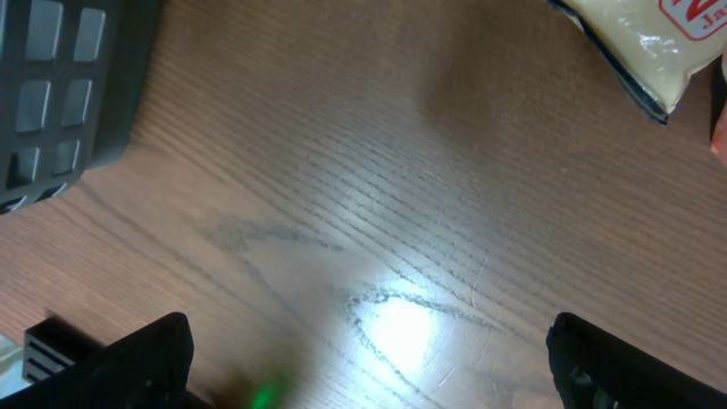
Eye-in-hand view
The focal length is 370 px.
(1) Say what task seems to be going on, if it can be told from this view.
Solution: Unclear; perhaps moving items on a table.
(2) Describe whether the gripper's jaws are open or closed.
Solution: The gripper's jaws are wide open, with nothing between them but the tabletop.
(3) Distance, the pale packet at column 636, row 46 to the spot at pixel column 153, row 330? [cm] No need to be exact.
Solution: 18
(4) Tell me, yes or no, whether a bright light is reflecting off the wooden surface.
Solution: Yes, there is a bright glare.
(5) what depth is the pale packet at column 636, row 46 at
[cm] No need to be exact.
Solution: 13
